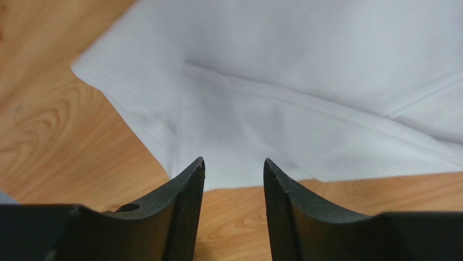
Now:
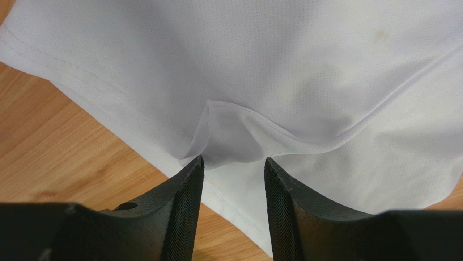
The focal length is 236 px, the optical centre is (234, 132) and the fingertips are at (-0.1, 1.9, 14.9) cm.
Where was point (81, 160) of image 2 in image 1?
[143, 184]
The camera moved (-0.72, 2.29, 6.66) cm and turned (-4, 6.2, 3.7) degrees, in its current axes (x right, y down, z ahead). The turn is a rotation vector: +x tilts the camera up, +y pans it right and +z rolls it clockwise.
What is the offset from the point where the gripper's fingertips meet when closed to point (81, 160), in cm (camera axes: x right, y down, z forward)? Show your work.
Same point in image 1: (143, 184)
Lens distortion: small
With the camera's turn undone = (143, 184) rotated by (4, -6.2, -3.7) degrees = (117, 176)
Parallax in x = 117 - 81 = 36 px
Pixels from centre = 117 - 234 = -117 px
Depth = (focal length * move right - pixels from centre * move ahead) / parallax = (236 * (-0.72) - (-117) * 6.66) / 36 = (-169.92 - (-779.22)) / 36 = 609.3 / 36 = 16.9 cm
Right of the camera = (x - centre x) * depth / focal length = (81 - 234) * 16.9 / 236 = -11.0 cm
Down from the camera = (y - centre y) * depth / focal length = (160 - 132) * 16.9 / 236 = 2.0 cm
From the fingertips = (right, down, depth) - fingertips = (-11.0, 2.0, 16.9) - (-0.1, 1.9, 14.9) = (-10.9, 0.1, 2.0) cm
Would closing now pinch that exact spot? no
